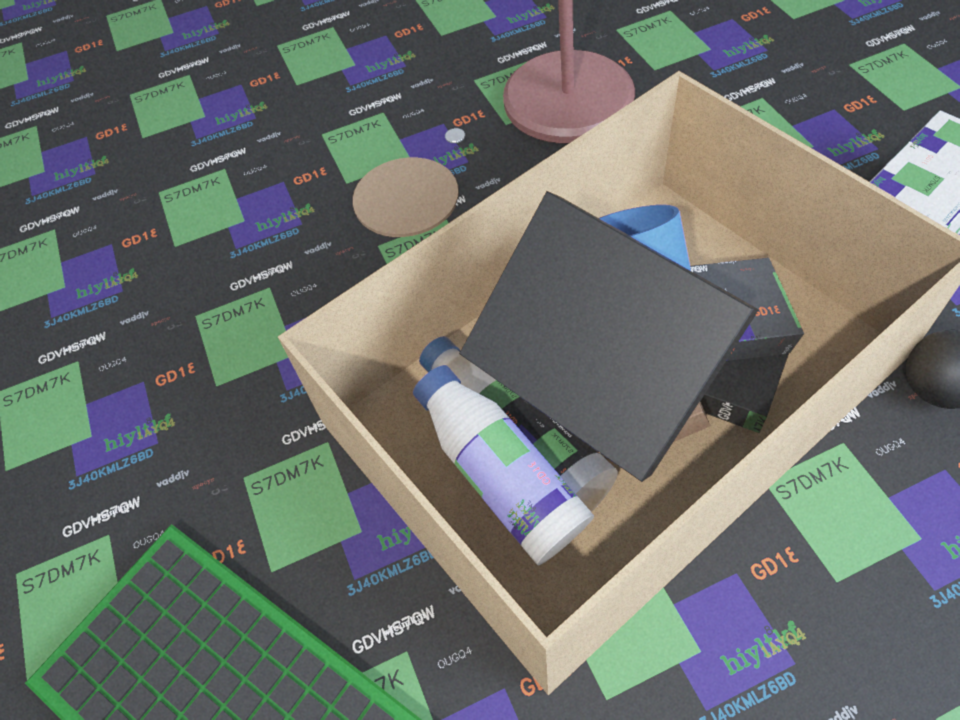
Question: i need the depth for the box at 605,334
Give it in cm. Format: JSON
Answer: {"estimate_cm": 45.9}

Question: i need the depth for the bottle at 503,466
Give it in cm. Format: JSON
Answer: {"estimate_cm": 46.8}

Question: i need the depth for the coaster at 405,197
Give it in cm. Format: JSON
Answer: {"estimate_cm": 73.3}

Question: i need the depth for the surface at 669,215
Give it in cm. Format: JSON
Answer: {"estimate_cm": 51.7}

Question: i need the depth for the surface at 509,539
Give it in cm. Format: JSON
Answer: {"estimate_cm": 54.3}

Question: i need the depth for the surface at 636,639
Give it in cm. Format: JSON
Answer: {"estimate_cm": 50.2}

Question: What is the distance between the camera and the surface at 780,587 (cm)? Format: JSON
Answer: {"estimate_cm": 51.3}

